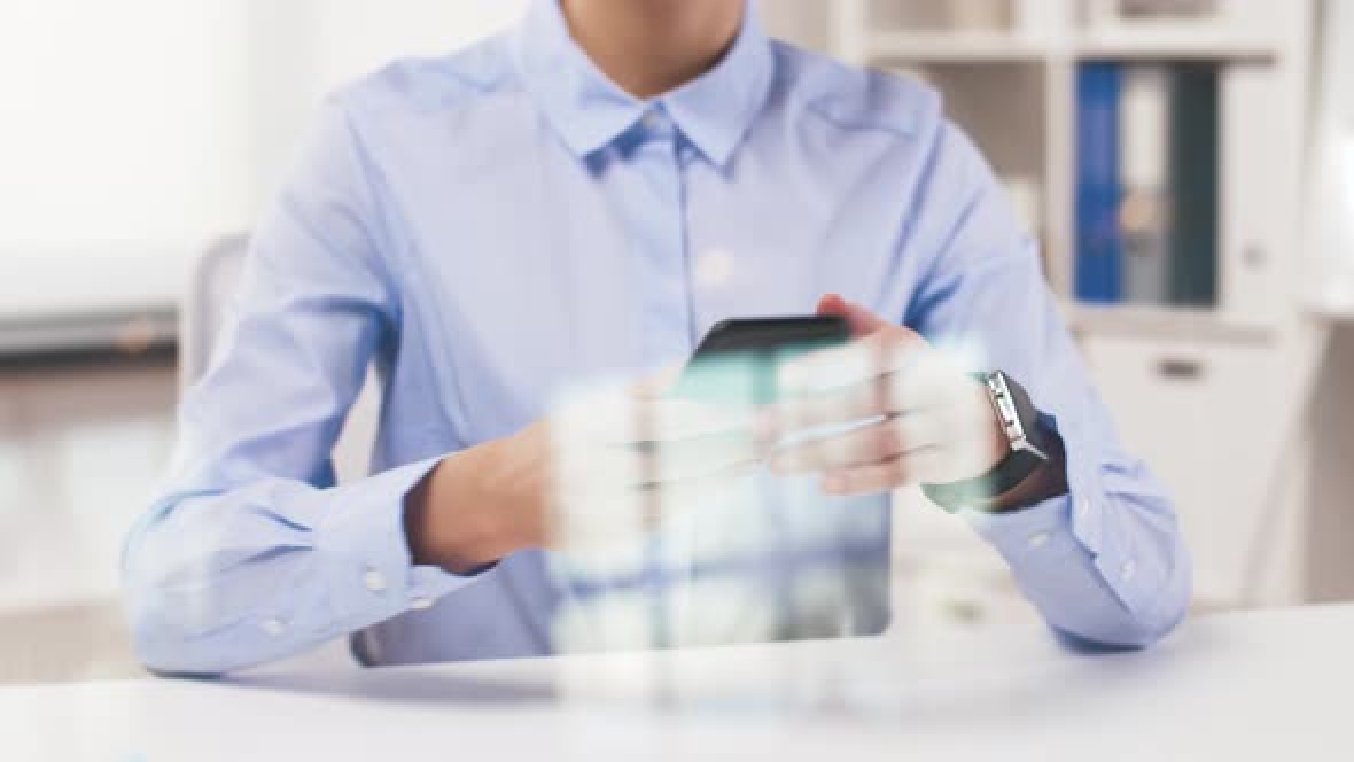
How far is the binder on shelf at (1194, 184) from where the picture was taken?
3.36 m
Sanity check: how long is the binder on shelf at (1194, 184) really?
0.28 m
